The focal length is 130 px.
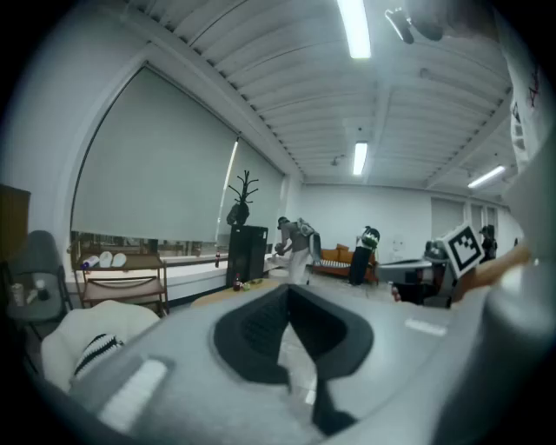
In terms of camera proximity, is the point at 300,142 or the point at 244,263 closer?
the point at 244,263

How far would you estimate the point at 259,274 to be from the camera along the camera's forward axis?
1847mm

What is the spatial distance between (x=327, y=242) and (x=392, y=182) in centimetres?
253.5

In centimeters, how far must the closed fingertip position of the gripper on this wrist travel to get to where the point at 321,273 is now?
359.5

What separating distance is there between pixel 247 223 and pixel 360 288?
104.89 inches

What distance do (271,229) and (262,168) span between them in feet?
4.736

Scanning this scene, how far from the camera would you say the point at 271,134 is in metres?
2.303

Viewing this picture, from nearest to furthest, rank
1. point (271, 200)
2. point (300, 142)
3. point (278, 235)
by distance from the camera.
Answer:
1. point (300, 142)
2. point (271, 200)
3. point (278, 235)

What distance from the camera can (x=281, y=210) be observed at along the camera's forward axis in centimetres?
340.0

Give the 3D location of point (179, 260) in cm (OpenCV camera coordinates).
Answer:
(-135.4, 54.8, 140.4)

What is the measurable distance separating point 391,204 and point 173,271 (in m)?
4.735

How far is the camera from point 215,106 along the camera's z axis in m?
1.408

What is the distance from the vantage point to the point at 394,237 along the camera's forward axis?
2789mm

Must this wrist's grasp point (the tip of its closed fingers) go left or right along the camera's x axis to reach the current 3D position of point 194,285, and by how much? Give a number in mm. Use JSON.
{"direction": "left", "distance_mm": 1083}

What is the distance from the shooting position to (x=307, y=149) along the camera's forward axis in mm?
2698

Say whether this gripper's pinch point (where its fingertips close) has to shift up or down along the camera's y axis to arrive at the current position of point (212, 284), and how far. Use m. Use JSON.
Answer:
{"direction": "down", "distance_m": 0.848}

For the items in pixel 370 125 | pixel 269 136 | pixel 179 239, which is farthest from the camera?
pixel 269 136

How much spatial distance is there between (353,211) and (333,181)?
42.64 inches

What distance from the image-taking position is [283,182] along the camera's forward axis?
3496 millimetres

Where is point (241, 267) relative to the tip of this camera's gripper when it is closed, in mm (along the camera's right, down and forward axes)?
(-553, 593, 1514)

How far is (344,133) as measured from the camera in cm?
196.5

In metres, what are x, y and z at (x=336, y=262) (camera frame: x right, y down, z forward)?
(1.379, 1.157, 3.161)

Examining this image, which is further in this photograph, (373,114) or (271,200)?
(271,200)

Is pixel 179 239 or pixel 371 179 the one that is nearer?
pixel 179 239

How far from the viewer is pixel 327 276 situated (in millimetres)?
3010

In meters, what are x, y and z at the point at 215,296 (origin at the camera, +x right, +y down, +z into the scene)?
(-0.542, 0.624, 0.880)

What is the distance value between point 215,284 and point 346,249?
10.538 ft
